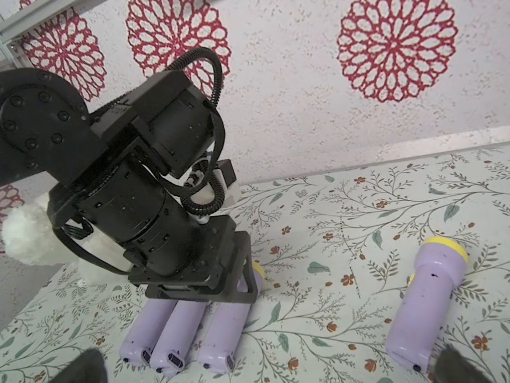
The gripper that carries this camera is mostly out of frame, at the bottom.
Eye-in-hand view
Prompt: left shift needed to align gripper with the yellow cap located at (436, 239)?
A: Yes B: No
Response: B

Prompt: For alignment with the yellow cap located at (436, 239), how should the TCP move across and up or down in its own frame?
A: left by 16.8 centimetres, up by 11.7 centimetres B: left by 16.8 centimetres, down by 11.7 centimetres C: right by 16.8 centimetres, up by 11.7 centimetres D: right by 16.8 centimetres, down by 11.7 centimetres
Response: D

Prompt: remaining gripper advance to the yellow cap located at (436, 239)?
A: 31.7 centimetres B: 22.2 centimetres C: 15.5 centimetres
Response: B

